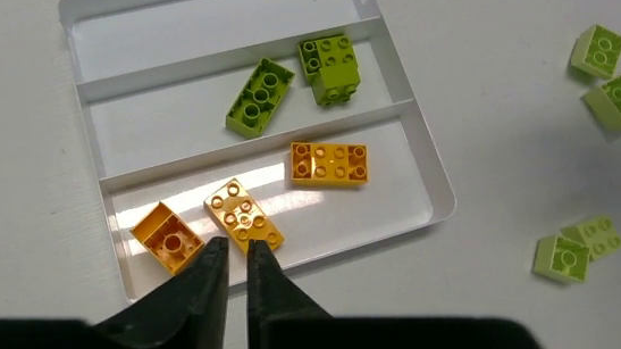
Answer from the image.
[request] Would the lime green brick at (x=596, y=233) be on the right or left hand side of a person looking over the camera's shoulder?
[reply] Right
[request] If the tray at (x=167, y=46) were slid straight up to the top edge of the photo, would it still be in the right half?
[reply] No
